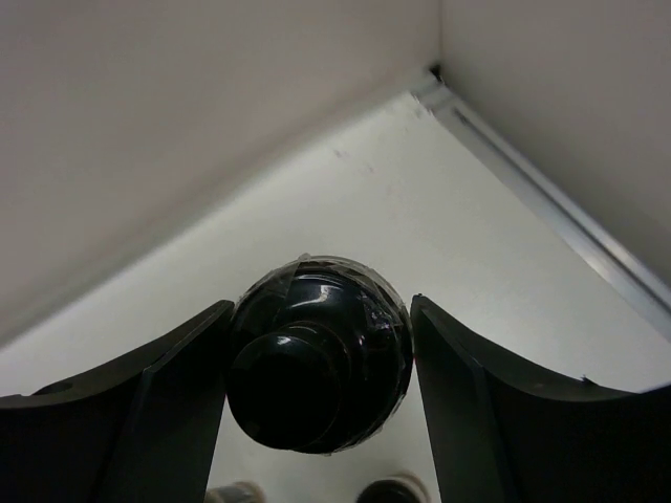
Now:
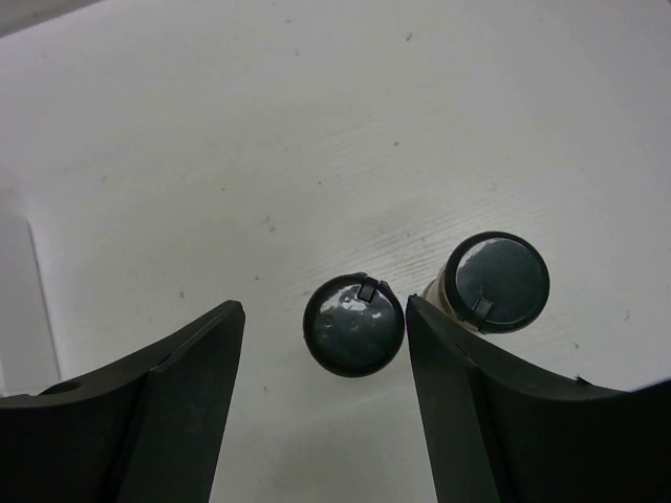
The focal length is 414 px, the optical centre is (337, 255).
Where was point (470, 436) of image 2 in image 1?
on the gripper
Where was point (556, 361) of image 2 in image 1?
out of view
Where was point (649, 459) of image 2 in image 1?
on the gripper
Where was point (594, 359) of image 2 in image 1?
out of view
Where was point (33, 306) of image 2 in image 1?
out of view
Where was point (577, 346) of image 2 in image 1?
out of view
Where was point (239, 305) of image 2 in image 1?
on the gripper
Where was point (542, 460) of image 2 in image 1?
on the gripper
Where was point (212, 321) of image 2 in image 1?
on the gripper
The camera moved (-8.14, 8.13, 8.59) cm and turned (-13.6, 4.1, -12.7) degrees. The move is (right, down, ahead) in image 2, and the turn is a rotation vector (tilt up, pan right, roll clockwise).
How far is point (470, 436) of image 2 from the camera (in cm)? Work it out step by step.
Same point in image 1: it moves with the camera, so can't triangulate
Depth by eye ≈ 7.9 cm
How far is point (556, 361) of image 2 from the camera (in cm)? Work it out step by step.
Same point in image 1: out of view, so can't triangulate
Depth by eye ≈ 25.3 cm
